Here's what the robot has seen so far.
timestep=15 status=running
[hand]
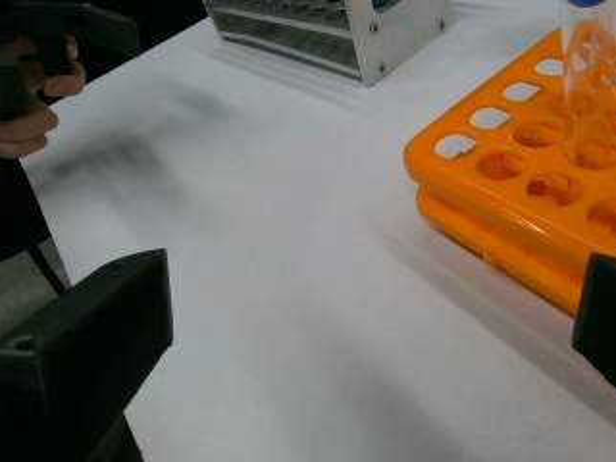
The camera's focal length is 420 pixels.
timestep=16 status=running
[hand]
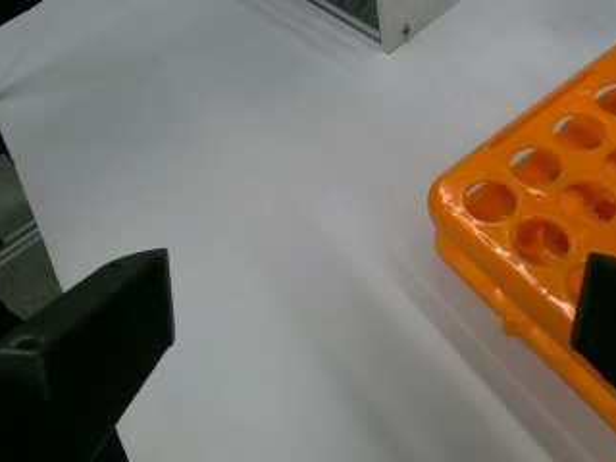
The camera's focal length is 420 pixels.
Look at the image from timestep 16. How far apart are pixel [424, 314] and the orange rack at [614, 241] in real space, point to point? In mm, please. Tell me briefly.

The Euclidean distance from pixel [424, 314] to the orange rack at [614, 241] measures 79 mm.

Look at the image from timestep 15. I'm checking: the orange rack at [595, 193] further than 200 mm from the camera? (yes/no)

No.

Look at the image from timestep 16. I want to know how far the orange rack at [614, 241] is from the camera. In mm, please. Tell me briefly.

The orange rack at [614, 241] sits 129 mm from the camera.

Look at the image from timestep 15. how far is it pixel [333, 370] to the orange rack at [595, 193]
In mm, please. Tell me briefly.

Measured in 3D, the distance from pixel [333, 370] to the orange rack at [595, 193] is 119 mm.

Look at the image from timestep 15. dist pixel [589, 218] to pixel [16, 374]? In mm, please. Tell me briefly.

The segment joining pixel [589, 218] and pixel [16, 374] has a length of 151 mm.

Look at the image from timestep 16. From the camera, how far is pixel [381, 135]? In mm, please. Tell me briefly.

The z-distance from the camera to pixel [381, 135] is 238 mm.

